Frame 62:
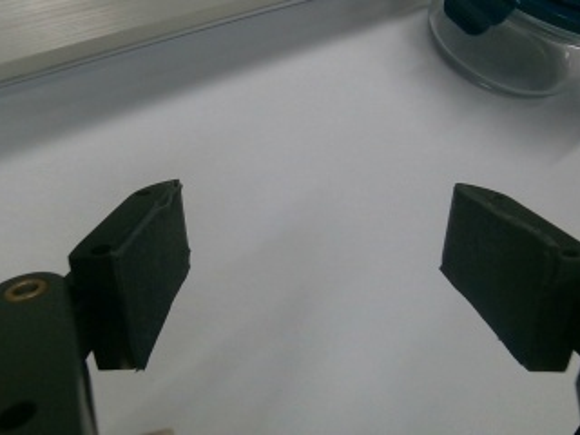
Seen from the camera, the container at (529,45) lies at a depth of 0.32 metres.
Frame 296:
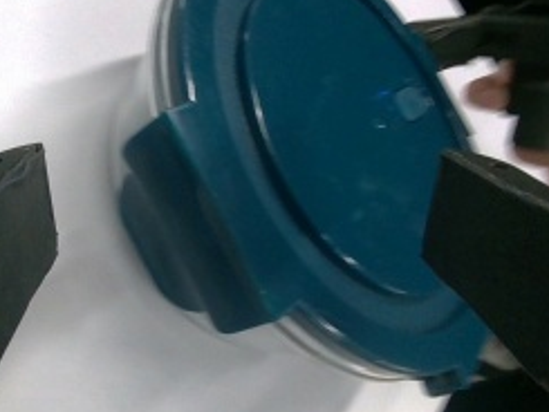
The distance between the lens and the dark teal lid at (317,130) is 0.14 metres.
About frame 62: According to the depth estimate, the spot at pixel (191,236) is 0.18 metres from the camera.
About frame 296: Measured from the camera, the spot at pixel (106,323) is 0.15 metres away.
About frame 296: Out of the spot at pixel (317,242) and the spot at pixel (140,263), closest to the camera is the spot at pixel (317,242).
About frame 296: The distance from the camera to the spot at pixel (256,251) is 0.11 metres.
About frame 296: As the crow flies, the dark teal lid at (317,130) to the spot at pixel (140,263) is 0.07 metres.
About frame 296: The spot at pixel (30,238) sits 0.09 metres from the camera.
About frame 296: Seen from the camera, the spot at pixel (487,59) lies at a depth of 0.25 metres.
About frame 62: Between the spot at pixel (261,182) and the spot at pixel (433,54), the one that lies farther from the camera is the spot at pixel (433,54).
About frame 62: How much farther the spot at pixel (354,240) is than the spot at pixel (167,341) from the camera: 0.04 metres.
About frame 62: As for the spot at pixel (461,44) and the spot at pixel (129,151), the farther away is the spot at pixel (461,44).
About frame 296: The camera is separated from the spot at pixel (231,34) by 0.13 metres.
